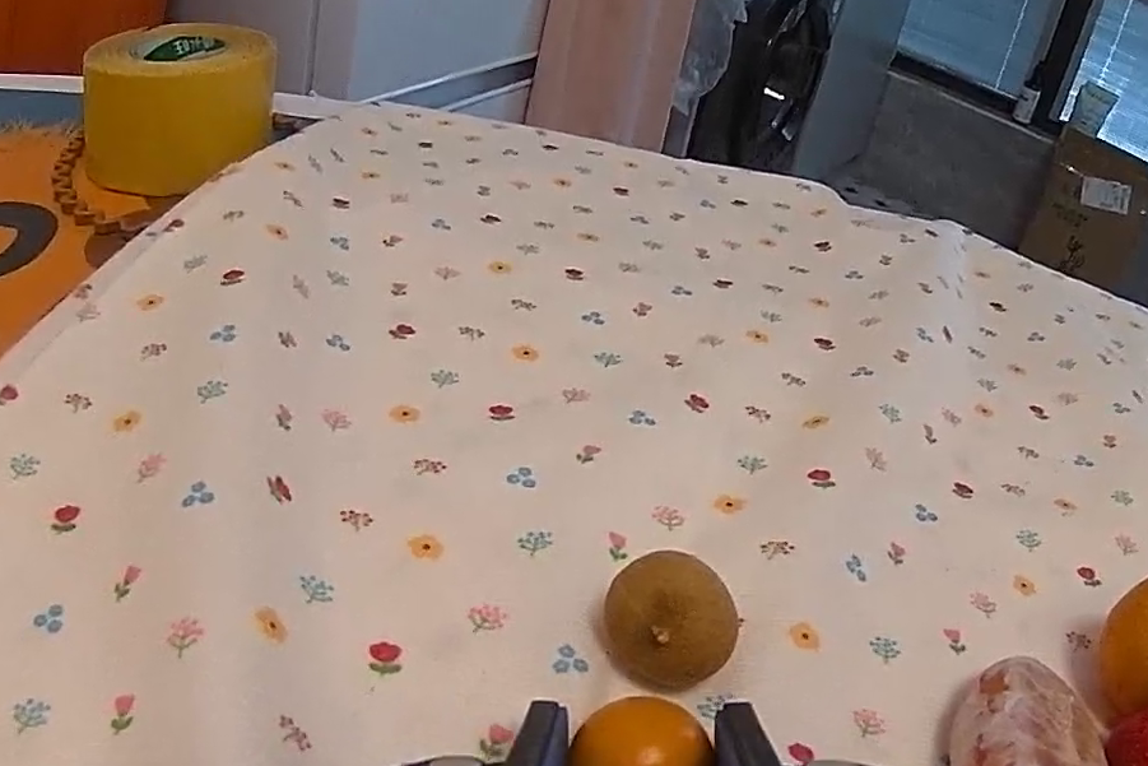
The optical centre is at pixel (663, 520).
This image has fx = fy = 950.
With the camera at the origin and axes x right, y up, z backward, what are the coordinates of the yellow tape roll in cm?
(-17.2, 14.7, -29.6)
